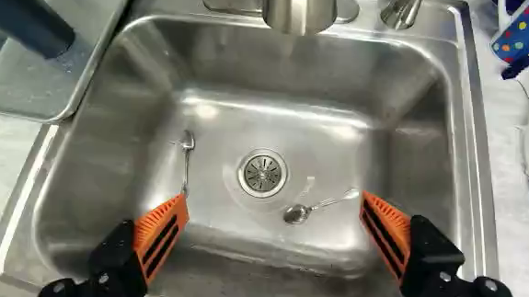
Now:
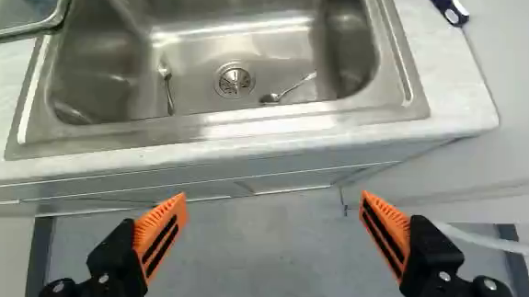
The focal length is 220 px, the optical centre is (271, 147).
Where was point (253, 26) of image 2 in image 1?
[300, 112]
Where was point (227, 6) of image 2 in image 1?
[277, 90]
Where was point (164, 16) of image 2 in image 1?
[203, 81]
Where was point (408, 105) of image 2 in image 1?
out of view
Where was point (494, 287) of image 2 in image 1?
on the gripper
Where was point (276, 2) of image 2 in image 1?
[334, 96]
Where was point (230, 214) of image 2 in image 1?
hidden
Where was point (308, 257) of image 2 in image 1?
out of view
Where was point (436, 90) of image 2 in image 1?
out of view
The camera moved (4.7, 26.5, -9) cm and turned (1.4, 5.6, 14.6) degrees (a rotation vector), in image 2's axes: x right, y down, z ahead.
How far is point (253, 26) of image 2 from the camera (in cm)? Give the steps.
Same point in image 1: (300, 112)
Lens distortion: small
Without the rotation = (300, 112) rotated by (-1.4, -5.6, -14.6) degrees = (270, 114)
Disparity in y = 114 - 26 = 88 px
Pixels from centre = 114 - 147 = -33 px
Depth = (focal length * move down - pixels from centre * move ahead) / disparity = (220 * 26.5 - (-33) * (-9)) / 88 = (5830 - 297) / 88 = 5533 / 88 = 62.9 cm
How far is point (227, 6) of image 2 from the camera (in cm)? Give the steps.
Same point in image 1: (277, 90)
Lens distortion: small
Without the rotation = (277, 90) rotated by (-1.4, -5.6, -14.6) degrees = (242, 98)
Disparity in y = 98 - 6 = 92 px
Pixels from centre = 98 - 147 = -49 px
Depth = (focal length * move down - pixels from centre * move ahead) / disparity = (220 * 26.5 - (-49) * (-9)) / 92 = (5830 - 441) / 92 = 5389 / 92 = 58.6 cm
